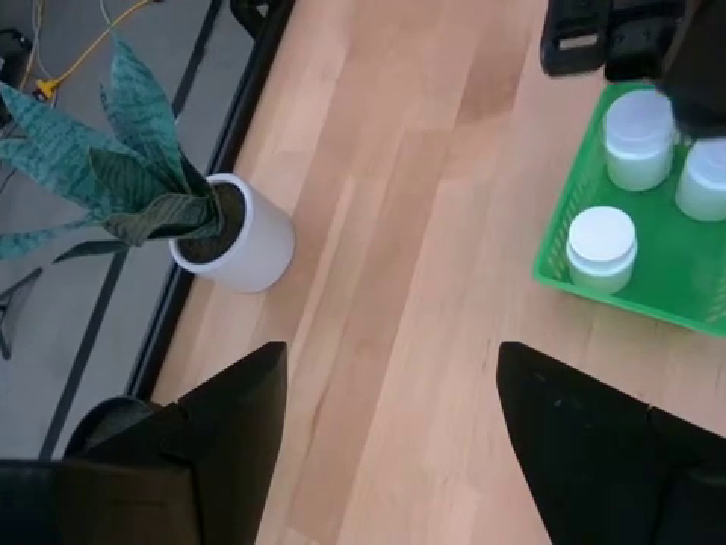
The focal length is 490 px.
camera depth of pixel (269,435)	8.9 centimetres
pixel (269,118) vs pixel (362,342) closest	Pixel (362,342)
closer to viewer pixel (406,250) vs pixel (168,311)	Pixel (406,250)
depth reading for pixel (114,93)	34.0 centimetres
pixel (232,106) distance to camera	56.4 centimetres
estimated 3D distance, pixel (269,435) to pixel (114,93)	33.8 centimetres
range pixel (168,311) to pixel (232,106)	24.8 centimetres
